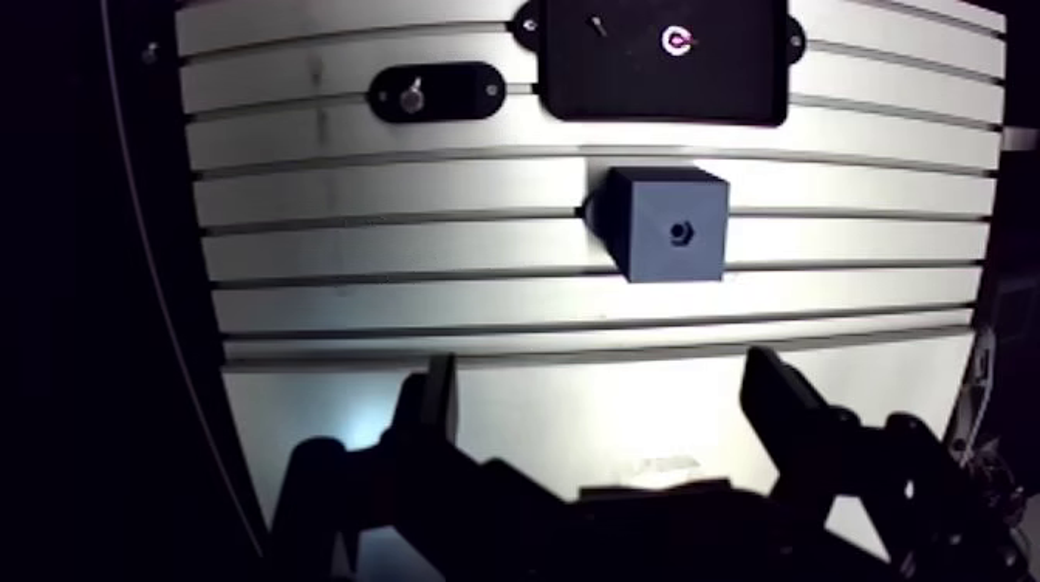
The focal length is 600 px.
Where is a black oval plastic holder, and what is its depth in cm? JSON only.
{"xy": [463, 95], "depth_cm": 42.8}
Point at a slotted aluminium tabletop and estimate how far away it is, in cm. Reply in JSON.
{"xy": [389, 186], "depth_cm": 46.1}
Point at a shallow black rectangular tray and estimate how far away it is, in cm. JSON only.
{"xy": [729, 87], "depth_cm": 43.2}
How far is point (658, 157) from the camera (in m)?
0.456
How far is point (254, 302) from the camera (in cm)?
49.3
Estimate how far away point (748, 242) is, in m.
0.481
